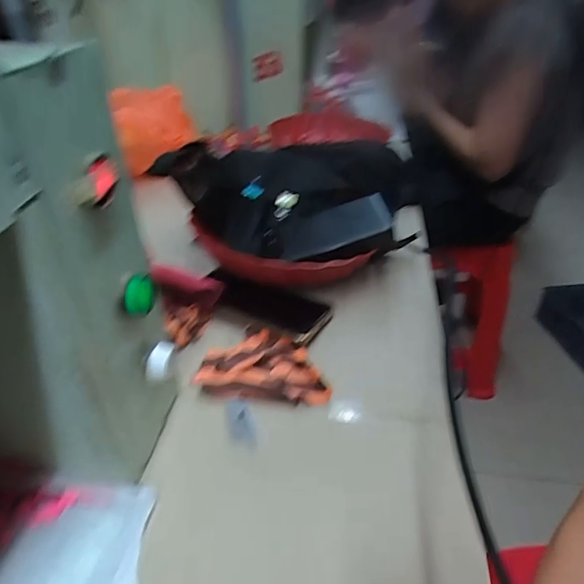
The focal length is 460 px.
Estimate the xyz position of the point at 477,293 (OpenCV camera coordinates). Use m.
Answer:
(0.482, 0.004, 1.187)

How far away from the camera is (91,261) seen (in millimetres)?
258

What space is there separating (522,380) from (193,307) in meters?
1.116

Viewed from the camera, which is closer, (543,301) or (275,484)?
(275,484)

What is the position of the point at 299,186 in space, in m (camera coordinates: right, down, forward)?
(0.010, -0.150, 0.648)

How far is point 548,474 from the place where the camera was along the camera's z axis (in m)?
1.201

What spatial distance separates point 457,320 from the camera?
3.985 ft

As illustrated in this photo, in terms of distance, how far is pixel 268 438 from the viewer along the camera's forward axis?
38.6 cm

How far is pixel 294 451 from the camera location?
15.14 inches

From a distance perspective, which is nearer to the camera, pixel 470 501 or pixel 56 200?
pixel 56 200

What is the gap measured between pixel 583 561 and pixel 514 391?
106.1 centimetres

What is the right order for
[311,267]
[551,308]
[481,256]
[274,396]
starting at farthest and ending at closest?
[551,308] > [481,256] > [311,267] > [274,396]

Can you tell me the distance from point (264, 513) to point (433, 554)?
135 millimetres

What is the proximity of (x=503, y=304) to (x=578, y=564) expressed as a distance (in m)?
0.983

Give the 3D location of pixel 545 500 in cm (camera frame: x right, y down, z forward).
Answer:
(65.8, 54.0, 118.1)

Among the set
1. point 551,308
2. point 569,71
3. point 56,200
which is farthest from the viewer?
point 551,308

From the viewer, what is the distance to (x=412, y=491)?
369 mm

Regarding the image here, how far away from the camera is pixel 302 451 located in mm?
385

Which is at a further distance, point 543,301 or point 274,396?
point 543,301

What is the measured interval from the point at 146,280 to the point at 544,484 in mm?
1276

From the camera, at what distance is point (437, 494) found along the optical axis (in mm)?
366

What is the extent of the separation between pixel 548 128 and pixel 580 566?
92.5 centimetres

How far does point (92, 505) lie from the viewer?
0.308 m
